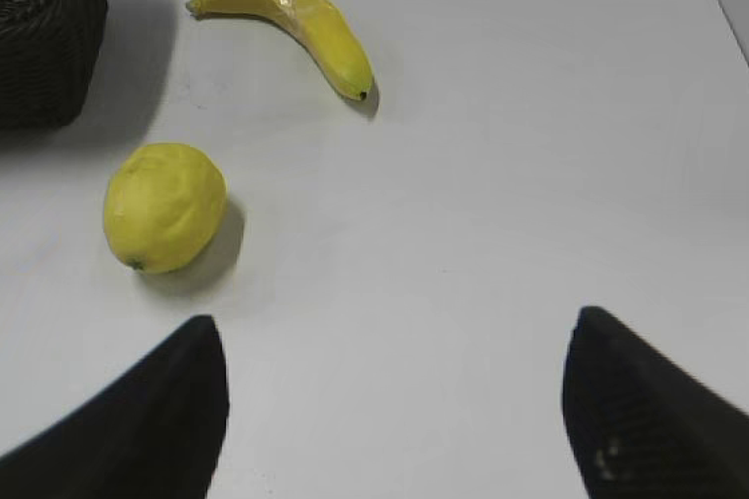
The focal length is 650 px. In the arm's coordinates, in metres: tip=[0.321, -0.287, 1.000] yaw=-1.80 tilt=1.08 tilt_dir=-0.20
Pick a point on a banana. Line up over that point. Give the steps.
Banana: pixel (293, 19)
Where the gripper would land: below the image
Error right in the image ≈ -0.084 m
Error up in the image ≈ 0.384 m
Image right, in the arm's axes = (cos(yaw), sin(yaw)) = (cos(-1.80), sin(-1.80)) = (-0.227, -0.974)
Image up, in the arm's axes = (-sin(yaw), cos(yaw)) = (0.974, -0.227)
Move = error right * image right + error up * image up = -0.084 * (-0.227, -0.974) + 0.384 * (0.974, -0.227) = (0.393, -0.005) m
New position = tip + move = (0.321, -0.287) + (0.393, -0.005) = (0.714, -0.292) m
Distance to move = sqrt(0.393^2 + (-0.005)^2) = 0.393 m
Lined up already (within 0.02 m)? 0.393 >= 0.02, so no
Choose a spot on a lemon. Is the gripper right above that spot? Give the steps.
Lemon: pixel (163, 204)
Where the gripper would land: below the image
Error right in the image ≈ -0.136 m
Error up in the image ≈ 0.184 m
Image right, in the arm's axes = (cos(yaw), sin(yaw)) = (cos(-1.80), sin(-1.80)) = (-0.227, -0.974)
Image up, in the arm's axes = (-sin(yaw), cos(yaw)) = (0.974, -0.227)
Move = error right * image right + error up * image up = -0.136 * (-0.227, -0.974) + 0.184 * (0.974, -0.227) = (0.210, 0.091) m
New position = tip + move = (0.321, -0.287) + (0.210, 0.091) = (0.531, -0.196) m
Distance to move = sqrt(0.210^2 + 0.091^2) = 0.229 m
Lined up (within 0.02 m)? 0.229 >= 0.02, so no
